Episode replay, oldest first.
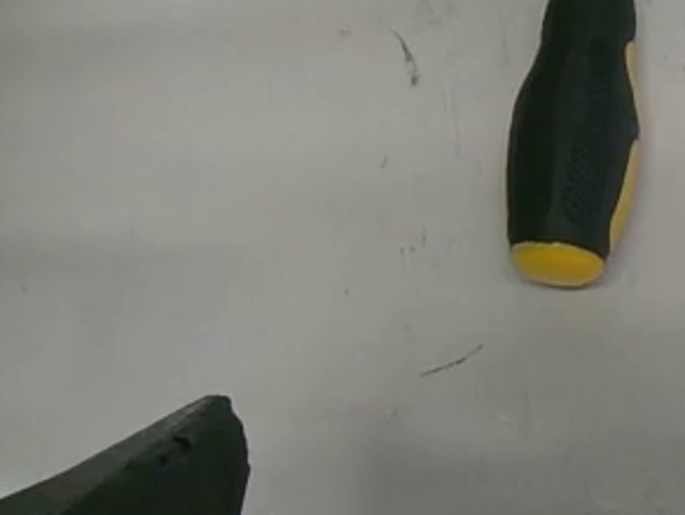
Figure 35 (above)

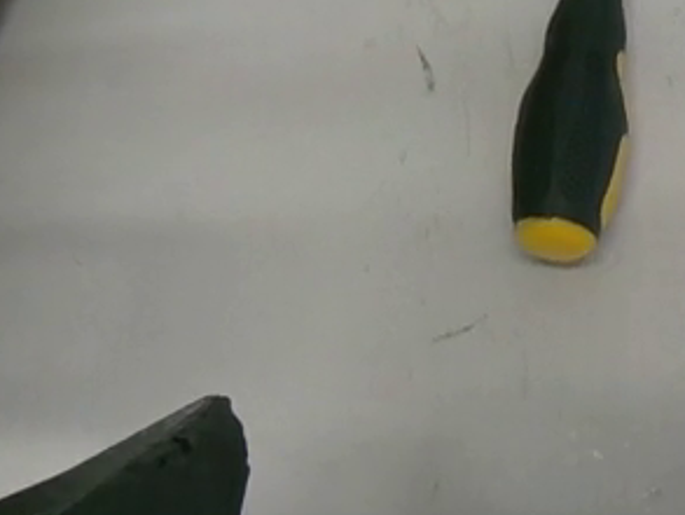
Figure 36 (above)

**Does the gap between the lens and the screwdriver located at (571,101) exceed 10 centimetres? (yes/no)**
Yes

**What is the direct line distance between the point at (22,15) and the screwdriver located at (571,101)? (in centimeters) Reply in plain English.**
The point at (22,15) and the screwdriver located at (571,101) sit about 15.8 centimetres from each other.

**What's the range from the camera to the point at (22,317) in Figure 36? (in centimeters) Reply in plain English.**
The point at (22,317) in Figure 36 has a depth from the camera of 26.4 centimetres.

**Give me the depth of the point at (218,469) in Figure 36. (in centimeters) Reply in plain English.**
The distance from the camera to the point at (218,469) in Figure 36 comes out to 14.4 centimetres.

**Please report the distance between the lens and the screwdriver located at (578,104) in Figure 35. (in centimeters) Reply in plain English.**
The screwdriver located at (578,104) in Figure 35 sits 18.5 centimetres from the camera.

